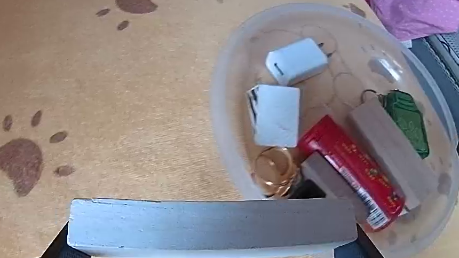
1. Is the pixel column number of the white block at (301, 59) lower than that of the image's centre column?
no
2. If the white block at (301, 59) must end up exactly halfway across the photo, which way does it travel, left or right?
left
